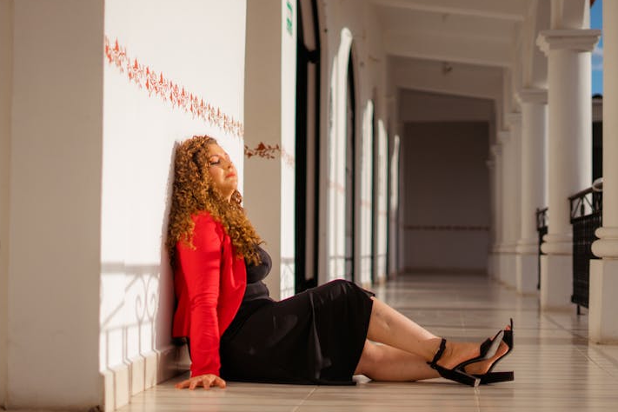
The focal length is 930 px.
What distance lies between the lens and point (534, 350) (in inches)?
221

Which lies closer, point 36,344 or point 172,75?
point 36,344

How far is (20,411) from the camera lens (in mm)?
3243

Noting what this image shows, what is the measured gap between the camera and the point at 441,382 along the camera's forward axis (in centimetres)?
421

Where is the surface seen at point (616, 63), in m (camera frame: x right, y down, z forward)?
(2.02, -0.93, 6.10)

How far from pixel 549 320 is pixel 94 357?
5754mm

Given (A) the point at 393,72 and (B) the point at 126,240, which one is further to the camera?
(A) the point at 393,72

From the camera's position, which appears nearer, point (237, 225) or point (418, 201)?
point (237, 225)

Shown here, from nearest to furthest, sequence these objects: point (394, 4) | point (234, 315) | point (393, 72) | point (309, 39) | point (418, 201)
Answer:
1. point (234, 315)
2. point (309, 39)
3. point (394, 4)
4. point (393, 72)
5. point (418, 201)

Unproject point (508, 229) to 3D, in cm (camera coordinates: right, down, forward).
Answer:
(379, 45, 1763)

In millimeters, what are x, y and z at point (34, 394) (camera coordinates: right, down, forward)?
(-963, 660, 3264)

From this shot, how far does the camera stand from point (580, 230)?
338 inches

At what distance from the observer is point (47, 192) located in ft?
10.7

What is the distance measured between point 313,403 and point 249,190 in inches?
131

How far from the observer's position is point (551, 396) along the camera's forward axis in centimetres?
378

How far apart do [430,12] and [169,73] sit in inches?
521

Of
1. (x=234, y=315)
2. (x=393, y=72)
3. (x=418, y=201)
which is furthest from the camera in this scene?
(x=418, y=201)

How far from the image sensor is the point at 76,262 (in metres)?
3.27

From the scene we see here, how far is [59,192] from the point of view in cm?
326

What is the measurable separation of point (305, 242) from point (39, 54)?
23.6 feet

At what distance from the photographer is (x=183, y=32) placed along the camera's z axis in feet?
14.6

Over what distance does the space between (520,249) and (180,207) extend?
32.9 feet

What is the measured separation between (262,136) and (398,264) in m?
19.7
